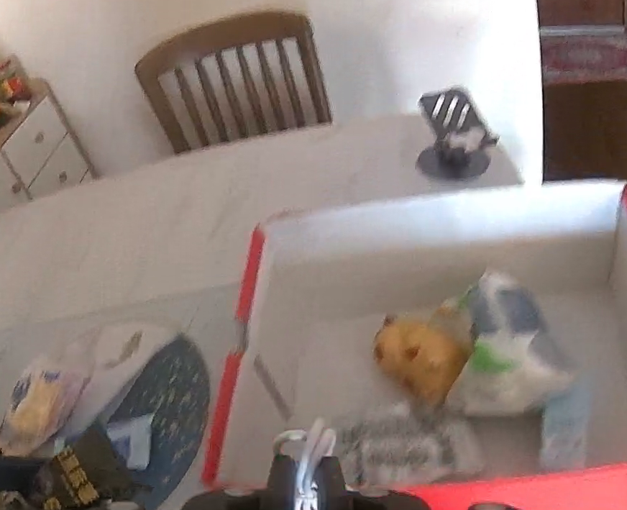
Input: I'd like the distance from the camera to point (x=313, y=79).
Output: It's roughly 1.26 metres from the lens.
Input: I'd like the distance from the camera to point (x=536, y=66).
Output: It's roughly 1.28 metres from the lens.
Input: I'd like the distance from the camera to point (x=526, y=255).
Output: It's roughly 0.40 metres from the lens.
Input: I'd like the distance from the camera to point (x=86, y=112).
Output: It's roughly 1.40 metres from the lens.
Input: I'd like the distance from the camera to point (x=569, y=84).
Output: It's roughly 2.20 metres from the lens.
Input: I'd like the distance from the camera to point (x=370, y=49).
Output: It's roughly 1.29 metres from the lens.
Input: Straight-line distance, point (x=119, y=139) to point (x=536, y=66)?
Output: My estimate is 1.16 metres.
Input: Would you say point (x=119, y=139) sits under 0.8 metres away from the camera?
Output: Nope
